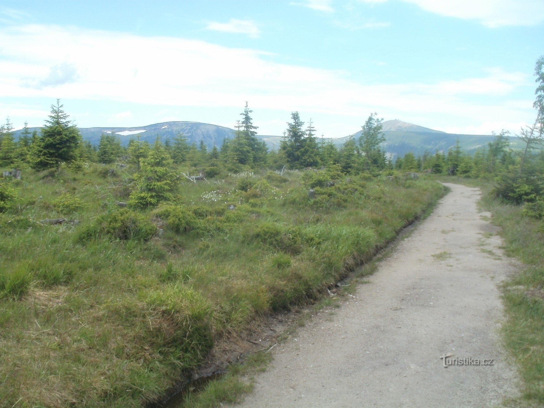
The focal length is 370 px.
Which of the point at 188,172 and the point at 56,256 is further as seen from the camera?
the point at 188,172

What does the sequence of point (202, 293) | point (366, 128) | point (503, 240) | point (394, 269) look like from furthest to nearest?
point (366, 128) > point (503, 240) > point (394, 269) > point (202, 293)

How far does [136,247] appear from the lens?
283 inches

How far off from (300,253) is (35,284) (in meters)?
4.79

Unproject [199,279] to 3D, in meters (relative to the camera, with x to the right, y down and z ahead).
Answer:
(-1.18, 1.24, 6.11)

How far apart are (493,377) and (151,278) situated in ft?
15.4

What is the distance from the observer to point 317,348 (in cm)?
505

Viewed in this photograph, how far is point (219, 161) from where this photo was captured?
2239 cm

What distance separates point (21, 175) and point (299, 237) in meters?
13.2

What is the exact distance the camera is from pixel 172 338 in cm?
463

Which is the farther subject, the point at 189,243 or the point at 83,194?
the point at 83,194

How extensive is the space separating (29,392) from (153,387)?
1173mm

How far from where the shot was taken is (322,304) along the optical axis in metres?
6.61

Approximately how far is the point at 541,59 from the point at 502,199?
450 inches

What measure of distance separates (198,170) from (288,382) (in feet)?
53.6

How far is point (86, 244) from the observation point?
6898 millimetres

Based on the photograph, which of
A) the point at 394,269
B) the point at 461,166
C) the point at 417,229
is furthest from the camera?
the point at 461,166

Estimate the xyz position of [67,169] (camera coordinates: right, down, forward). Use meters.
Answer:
(-9.23, -1.56, 16.89)

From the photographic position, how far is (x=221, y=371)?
472cm

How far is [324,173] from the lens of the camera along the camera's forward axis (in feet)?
47.7

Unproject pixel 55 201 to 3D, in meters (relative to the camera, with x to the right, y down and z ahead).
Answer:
(-5.53, -0.06, 9.58)

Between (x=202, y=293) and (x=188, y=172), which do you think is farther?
(x=188, y=172)

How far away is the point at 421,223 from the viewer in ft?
45.5
